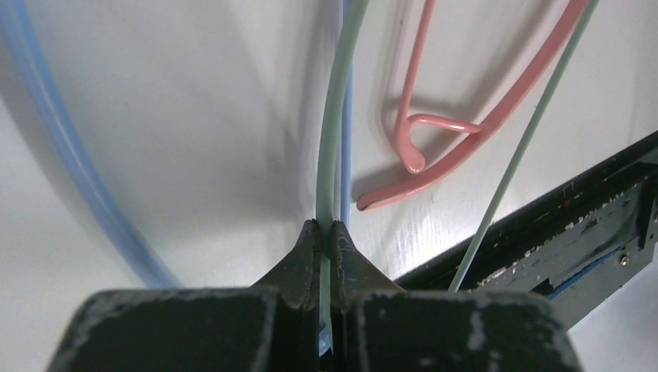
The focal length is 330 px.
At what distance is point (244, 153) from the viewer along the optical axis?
0.441 ft

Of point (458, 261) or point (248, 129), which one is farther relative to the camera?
point (458, 261)

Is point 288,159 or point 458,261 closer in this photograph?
point 288,159

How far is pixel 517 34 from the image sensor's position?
186 millimetres

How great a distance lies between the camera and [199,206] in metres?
0.132

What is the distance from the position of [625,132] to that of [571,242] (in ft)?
0.334

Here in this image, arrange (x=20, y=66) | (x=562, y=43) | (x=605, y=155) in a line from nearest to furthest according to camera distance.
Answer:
(x=20, y=66) < (x=562, y=43) < (x=605, y=155)

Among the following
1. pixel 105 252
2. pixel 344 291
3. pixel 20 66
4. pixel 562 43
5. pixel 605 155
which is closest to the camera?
pixel 344 291

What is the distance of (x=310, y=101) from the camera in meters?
0.141

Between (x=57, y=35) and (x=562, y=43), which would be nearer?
(x=57, y=35)

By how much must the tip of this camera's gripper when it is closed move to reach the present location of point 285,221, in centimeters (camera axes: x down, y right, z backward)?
(-0.2, -1.9, -0.2)

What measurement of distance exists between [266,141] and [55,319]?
0.101 meters

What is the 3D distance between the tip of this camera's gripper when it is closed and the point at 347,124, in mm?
47

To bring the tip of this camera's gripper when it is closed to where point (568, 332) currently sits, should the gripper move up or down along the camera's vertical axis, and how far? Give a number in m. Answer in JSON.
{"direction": "down", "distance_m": 0.126}

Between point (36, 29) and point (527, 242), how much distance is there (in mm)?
296

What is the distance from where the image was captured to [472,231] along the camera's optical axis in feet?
0.710

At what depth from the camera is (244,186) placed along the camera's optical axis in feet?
0.453

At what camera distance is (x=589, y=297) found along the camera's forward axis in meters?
0.316

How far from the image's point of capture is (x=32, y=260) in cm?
11.1

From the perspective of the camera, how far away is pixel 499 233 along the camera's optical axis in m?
0.236

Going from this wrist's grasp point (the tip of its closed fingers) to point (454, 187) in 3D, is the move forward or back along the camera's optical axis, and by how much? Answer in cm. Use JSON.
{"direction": "forward", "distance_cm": 4.7}

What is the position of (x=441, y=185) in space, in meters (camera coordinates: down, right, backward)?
(-0.001, 0.064, -0.191)

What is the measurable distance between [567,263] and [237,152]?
0.296m

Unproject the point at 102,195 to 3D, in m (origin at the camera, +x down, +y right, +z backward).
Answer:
(0.003, -0.079, -0.114)

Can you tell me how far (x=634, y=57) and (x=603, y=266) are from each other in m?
0.185

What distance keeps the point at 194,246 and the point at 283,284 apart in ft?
0.236

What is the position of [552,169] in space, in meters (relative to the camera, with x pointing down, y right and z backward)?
(-0.013, 0.160, -0.239)
